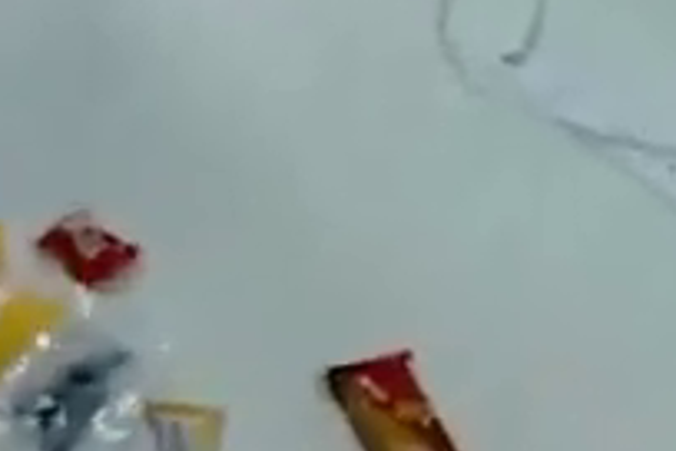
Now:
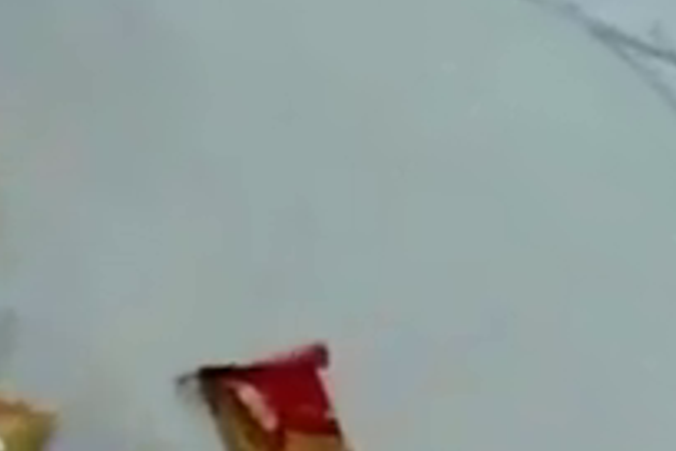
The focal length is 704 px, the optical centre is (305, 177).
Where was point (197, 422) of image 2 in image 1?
[328, 404]
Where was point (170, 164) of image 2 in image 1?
[284, 245]
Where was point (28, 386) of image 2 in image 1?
[197, 394]
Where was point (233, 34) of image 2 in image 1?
[312, 155]
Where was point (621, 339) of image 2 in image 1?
[609, 336]
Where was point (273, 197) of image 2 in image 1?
[358, 262]
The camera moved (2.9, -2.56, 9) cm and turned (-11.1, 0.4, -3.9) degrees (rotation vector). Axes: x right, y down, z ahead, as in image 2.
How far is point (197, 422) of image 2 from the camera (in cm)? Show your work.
Same point in image 1: (328, 404)
Lens distortion: too large to triangulate
Estimated depth ≈ 16.3 cm
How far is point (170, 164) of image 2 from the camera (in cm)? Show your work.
Same point in image 1: (284, 245)
Lens distortion: small
Corrected for the turn = (284, 245) rotated by (11.1, -0.4, 3.9) degrees = (279, 107)
Shift in x = 279 - 170 = 109 px
Pixels from centre = 279 - 305 = -26 px
Depth = (focal length × move right - pixels from centre × move ahead) / shift = (704 × 2.9 - (-26) × 9) / 109 = (2041.6 - (-234)) / 109 = 2275.6 / 109 = 20.9 cm
